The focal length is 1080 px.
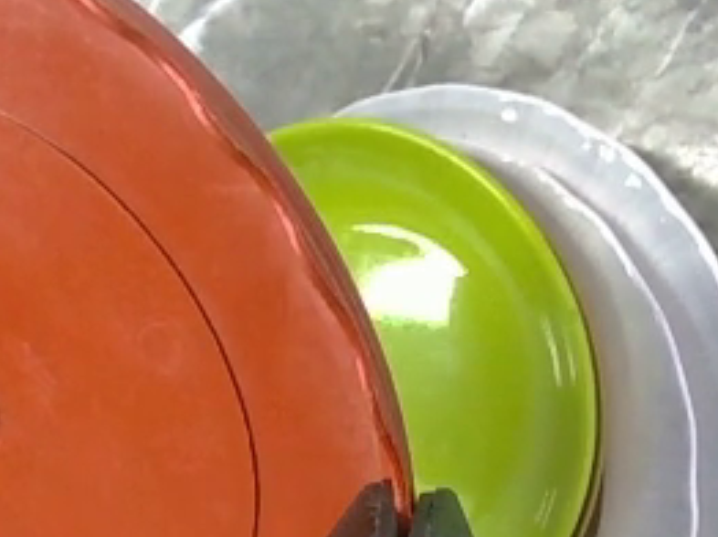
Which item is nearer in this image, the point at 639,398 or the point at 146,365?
the point at 146,365

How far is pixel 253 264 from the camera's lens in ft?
0.473

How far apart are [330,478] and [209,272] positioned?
0.033m

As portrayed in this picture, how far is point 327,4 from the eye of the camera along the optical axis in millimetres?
395

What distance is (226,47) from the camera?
1.392ft

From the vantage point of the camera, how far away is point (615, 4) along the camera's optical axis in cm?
32.5

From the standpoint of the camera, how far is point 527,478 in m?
0.267

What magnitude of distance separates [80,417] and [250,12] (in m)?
0.275

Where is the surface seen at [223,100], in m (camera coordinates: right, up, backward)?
(-0.016, 0.020, -0.136)

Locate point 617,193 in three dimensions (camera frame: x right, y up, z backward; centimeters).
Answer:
(6.6, 1.9, -27.4)

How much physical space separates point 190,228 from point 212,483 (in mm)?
40

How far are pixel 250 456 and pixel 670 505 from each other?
132mm

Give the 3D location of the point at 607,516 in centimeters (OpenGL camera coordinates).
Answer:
(6.2, -6.2, -26.3)

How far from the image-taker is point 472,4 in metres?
0.356

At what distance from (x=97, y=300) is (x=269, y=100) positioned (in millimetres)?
255

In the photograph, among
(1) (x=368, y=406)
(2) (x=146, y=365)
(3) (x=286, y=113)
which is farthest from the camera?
(3) (x=286, y=113)

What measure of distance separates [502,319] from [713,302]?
2.06 inches

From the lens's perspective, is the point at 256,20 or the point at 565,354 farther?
the point at 256,20

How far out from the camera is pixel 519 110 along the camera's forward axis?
294mm

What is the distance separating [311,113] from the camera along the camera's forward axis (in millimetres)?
395

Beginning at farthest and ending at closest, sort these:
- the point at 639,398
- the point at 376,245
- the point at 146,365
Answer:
the point at 376,245 → the point at 639,398 → the point at 146,365

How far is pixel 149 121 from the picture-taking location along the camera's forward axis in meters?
0.145

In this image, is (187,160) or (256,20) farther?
(256,20)
